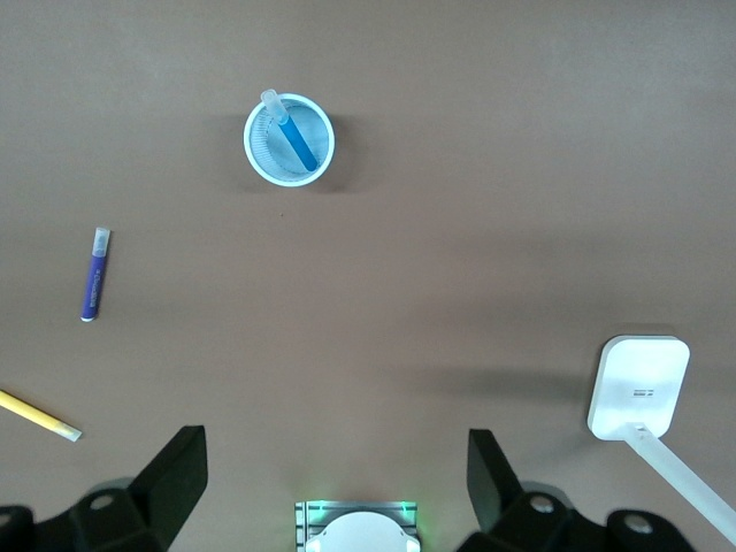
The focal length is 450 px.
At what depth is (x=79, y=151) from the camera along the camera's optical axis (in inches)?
21.12

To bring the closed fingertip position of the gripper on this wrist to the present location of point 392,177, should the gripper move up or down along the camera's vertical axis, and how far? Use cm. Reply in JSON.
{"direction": "up", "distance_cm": 18.4}

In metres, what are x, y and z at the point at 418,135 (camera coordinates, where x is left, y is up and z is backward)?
(-0.057, 0.173, -0.539)

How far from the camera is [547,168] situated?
1.816ft

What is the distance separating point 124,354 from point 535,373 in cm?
58.6

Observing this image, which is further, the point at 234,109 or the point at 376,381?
the point at 376,381

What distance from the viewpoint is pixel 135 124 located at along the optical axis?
528mm

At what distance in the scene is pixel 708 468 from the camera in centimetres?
70.2

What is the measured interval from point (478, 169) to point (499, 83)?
0.332 ft

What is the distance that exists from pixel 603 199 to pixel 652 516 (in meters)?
0.548

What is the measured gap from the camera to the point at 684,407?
666 mm

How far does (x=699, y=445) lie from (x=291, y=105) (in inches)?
30.59

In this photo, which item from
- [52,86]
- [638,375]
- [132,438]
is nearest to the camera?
[52,86]

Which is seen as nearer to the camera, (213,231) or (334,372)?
(213,231)

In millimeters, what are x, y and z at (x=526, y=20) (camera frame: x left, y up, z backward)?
(-177, 293, -502)

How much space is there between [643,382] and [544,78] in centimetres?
43.8

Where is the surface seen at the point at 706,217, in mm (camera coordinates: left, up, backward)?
(-439, 78, -577)

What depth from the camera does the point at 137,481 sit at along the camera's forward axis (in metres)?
0.116

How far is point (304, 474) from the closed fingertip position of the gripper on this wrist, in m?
0.590

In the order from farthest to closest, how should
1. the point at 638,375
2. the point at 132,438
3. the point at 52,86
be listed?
the point at 132,438 > the point at 638,375 > the point at 52,86

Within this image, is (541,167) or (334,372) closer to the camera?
(541,167)

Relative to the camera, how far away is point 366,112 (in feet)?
1.736

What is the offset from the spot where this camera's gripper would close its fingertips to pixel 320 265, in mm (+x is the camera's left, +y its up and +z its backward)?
(56, 76, -423)

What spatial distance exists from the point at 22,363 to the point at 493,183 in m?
0.694

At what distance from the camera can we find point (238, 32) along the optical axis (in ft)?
1.640

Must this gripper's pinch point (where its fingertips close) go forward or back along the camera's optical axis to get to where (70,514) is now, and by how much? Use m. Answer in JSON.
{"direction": "back", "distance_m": 0.061}

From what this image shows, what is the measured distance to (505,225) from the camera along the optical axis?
22.66 inches
